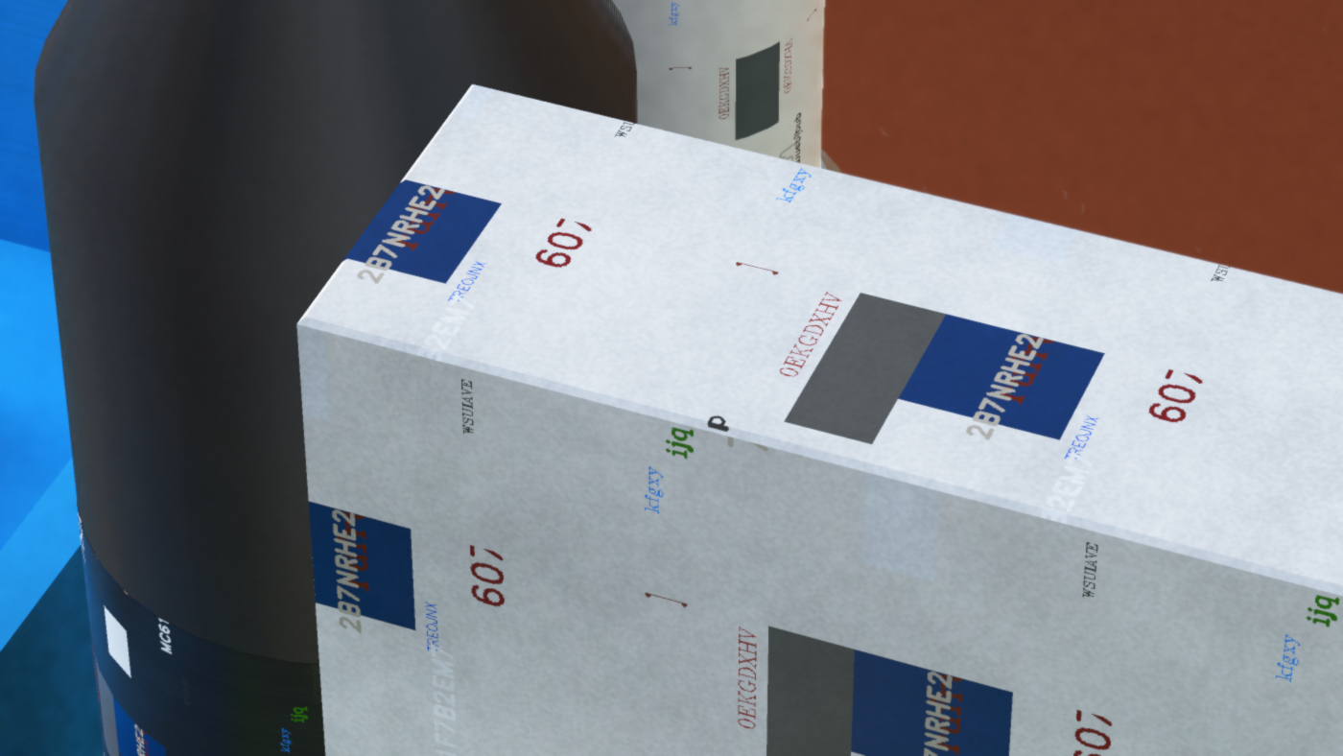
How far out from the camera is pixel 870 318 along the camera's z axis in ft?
1.93

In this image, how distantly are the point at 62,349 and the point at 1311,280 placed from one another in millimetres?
1758

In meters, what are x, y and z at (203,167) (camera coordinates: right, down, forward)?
(-0.065, -0.029, 0.664)

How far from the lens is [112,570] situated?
0.73 metres

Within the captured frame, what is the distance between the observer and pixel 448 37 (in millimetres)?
662

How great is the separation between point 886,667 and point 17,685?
11.62 inches

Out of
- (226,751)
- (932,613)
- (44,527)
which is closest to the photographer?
(932,613)

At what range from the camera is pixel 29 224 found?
1.03 metres

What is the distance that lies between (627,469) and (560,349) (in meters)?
0.02

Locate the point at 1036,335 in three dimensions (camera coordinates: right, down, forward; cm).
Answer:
(4.5, -0.5, 58.5)

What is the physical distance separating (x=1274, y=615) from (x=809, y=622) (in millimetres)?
61

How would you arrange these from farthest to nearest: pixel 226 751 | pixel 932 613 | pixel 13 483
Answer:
pixel 13 483 → pixel 226 751 → pixel 932 613

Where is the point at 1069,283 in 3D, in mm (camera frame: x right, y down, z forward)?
(49, -12, 592)

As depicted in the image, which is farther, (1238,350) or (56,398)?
(56,398)

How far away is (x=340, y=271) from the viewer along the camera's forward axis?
0.59 m

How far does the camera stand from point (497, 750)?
62.2 cm

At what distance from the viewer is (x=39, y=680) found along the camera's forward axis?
85.2 centimetres

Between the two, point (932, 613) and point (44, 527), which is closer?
point (932, 613)

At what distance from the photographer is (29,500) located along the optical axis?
97.2 centimetres

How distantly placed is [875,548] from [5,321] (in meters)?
0.47

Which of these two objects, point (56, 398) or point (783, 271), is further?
point (56, 398)

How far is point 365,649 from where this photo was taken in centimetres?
61.9

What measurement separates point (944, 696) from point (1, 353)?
46.1 cm
